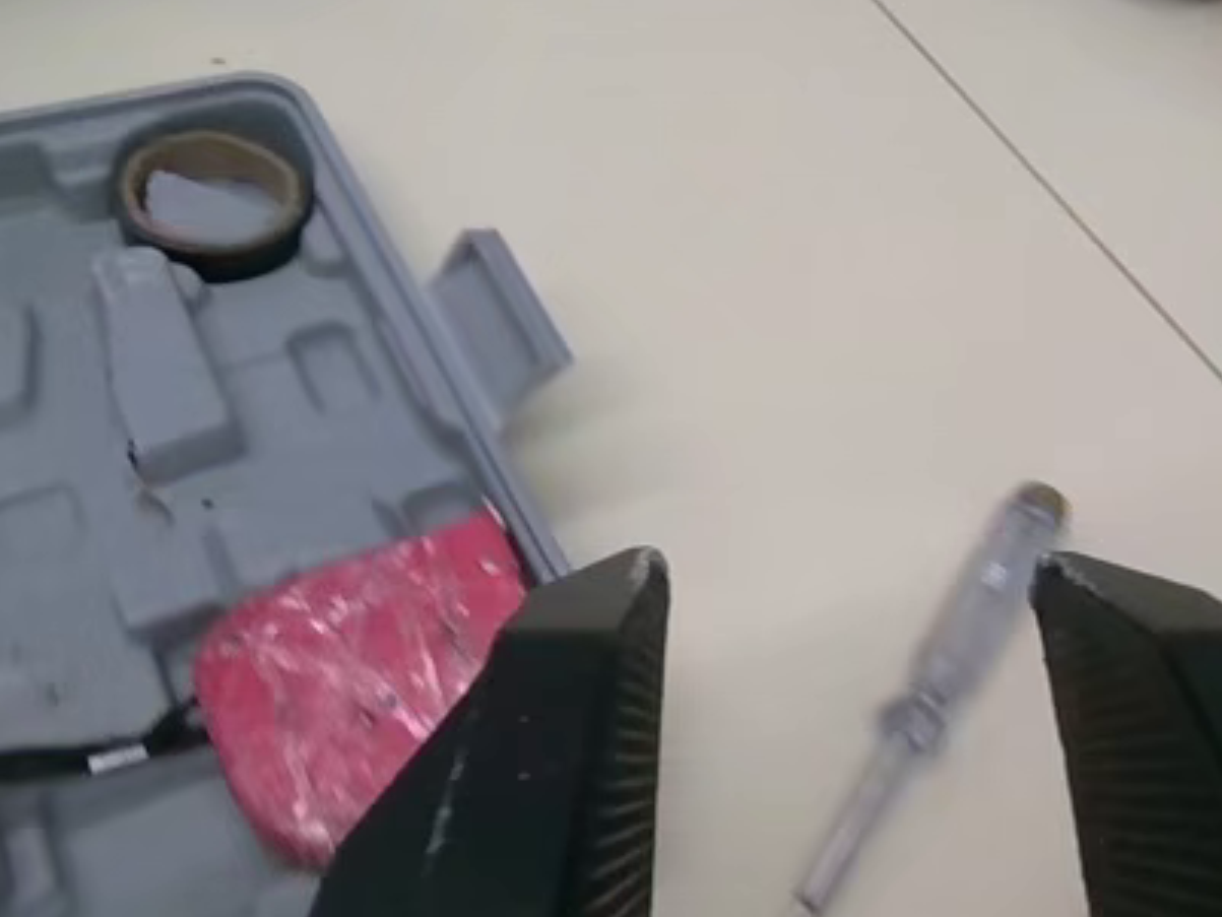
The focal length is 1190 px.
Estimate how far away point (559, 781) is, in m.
0.065
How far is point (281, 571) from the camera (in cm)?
21.2
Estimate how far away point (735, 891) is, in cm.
21.6
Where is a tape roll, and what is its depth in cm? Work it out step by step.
Location: (214, 251)
Edge pixels: (123, 157), (300, 246)
Size in pixels = √((300 − 123)² + (246 − 157)²) = 198 px
Real size ≈ 4.5 cm
Distance = focal length × real size / size in pixels = 1190 × 4.5 / 198 = 27.0 cm
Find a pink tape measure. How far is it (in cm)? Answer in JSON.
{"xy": [370, 674], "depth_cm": 20.1}
